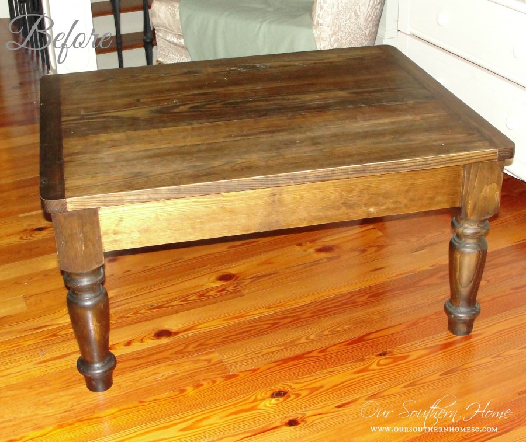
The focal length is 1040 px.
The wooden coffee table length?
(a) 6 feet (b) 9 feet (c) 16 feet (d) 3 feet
(d) 3 feet
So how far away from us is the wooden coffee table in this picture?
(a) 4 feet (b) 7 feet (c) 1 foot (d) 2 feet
(b) 7 feet
